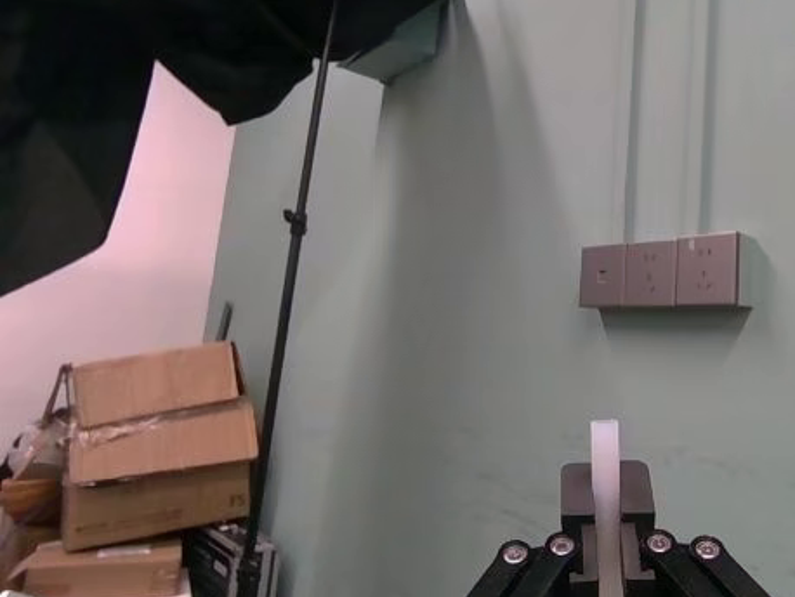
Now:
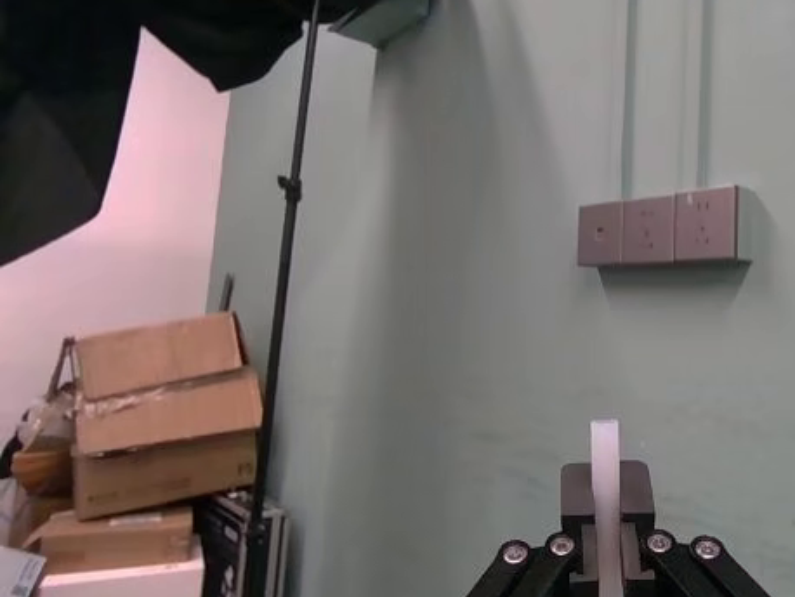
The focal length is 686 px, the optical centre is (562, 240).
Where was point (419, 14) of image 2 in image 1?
[427, 53]
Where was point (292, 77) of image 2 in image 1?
[300, 113]
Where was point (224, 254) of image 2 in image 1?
[224, 283]
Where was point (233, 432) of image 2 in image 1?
[227, 464]
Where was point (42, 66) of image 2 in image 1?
[57, 97]
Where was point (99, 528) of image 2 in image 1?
[86, 560]
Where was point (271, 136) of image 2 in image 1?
[276, 166]
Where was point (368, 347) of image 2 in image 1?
[367, 381]
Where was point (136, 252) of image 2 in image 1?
[137, 279]
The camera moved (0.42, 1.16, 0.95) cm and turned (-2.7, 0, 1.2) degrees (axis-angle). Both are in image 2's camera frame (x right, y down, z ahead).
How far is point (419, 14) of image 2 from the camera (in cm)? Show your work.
In image 1: (427, 53)
Lens distortion: small
With the camera's turn undone = (427, 53) rotated by (2.7, 0, -1.2) degrees = (421, 21)
Shift in y = 21 - 14 = 7 px, too small to triangulate
Estimated depth ≈ 147.1 cm
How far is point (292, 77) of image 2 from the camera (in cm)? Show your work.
In image 1: (300, 113)
Lens distortion: small
With the camera's turn undone = (300, 113) rotated by (2.7, 0, -1.2) degrees = (294, 85)
Shift in y = 85 - 77 = 8 px, too small to triangulate
Estimated depth ≈ 209.3 cm
